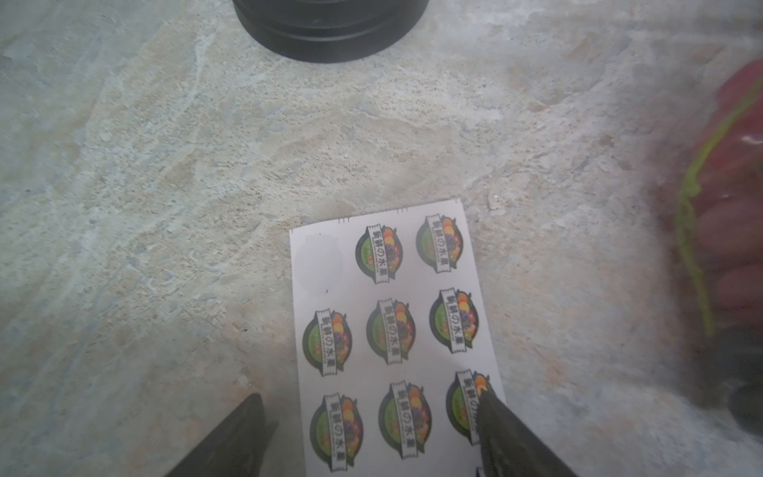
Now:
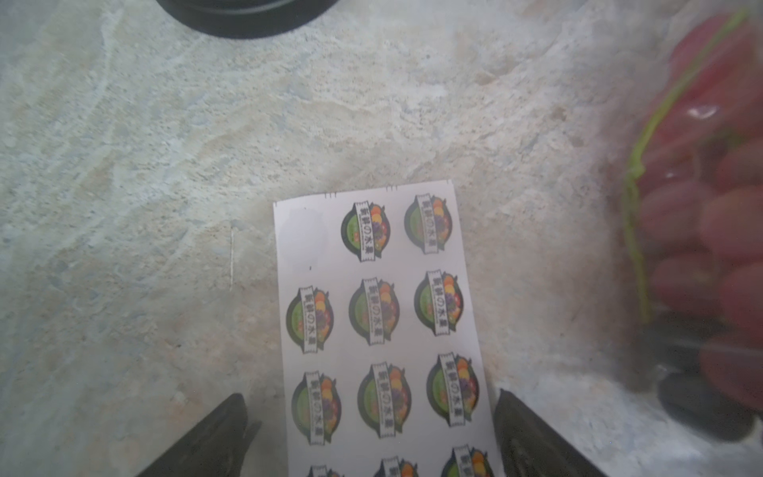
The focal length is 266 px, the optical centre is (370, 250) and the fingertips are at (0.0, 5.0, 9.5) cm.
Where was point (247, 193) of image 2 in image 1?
[317, 193]
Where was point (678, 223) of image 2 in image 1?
[739, 238]
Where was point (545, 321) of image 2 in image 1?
[605, 330]
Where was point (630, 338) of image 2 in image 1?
[692, 353]
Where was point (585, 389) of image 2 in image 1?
[650, 401]
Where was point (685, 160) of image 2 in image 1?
[739, 182]
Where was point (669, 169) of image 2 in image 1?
[724, 190]
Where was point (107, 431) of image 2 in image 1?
[170, 409]
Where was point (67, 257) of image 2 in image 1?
[147, 240]
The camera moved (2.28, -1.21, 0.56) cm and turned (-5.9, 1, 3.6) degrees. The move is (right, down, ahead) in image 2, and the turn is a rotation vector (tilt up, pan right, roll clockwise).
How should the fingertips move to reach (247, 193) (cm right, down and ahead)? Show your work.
Match in image 1: (317, 193)
Lens distortion: small
Without the rotation = (317, 193) rotated by (5.9, -1, -3.6) degrees = (306, 167)
Disparity in x = 306 - 247 = 59 px
Pixels from centre = 306 - 370 = -64 px
Depth = (focal length * move right - pixels from centre * move ahead) / disparity = (266 * 2.28 - (-64) * 0.56) / 59 = (606.48 - (-35.84)) / 59 = 642.32 / 59 = 10.9 cm
Right of the camera = (x - centre x) * depth / focal length = (247 - 370) * 10.9 / 266 = -5.0 cm
Down from the camera = (y - centre y) * depth / focal length = (193 - 250) * 10.9 / 266 = -2.3 cm
Offset = (right, down, depth) - fingertips = (-5.0, -2.3, 10.9) - (0.0, 5.0, 9.5) = (-5.0, -7.3, 1.4) cm
Is that point where the fingertips would close? no
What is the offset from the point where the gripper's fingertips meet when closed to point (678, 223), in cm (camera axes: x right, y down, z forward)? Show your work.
Match in image 1: (739, 238)
Lens distortion: small
Without the rotation = (739, 238) rotated by (5.9, -1, -3.6) degrees = (729, 188)
Disparity in x = 729 - 678 = 51 px
Pixels from centre = 729 - 370 = 359 px
Depth = (focal length * move right - pixels from centre * move ahead) / disparity = (266 * 2.28 - 359 * 0.56) / 51 = (606.48 - 201.04) / 51 = 405.44 / 51 = 7.9 cm
Right of the camera = (x - centre x) * depth / focal length = (678 - 370) * 7.9 / 266 = 9.1 cm
Down from the camera = (y - centre y) * depth / focal length = (223 - 250) * 7.9 / 266 = -0.8 cm
Offset = (right, down, depth) - fingertips = (9.1, -0.8, 7.9) - (0.0, 5.0, 9.5) = (9.1, -5.8, -1.6) cm
Is that point where the fingertips would close? no
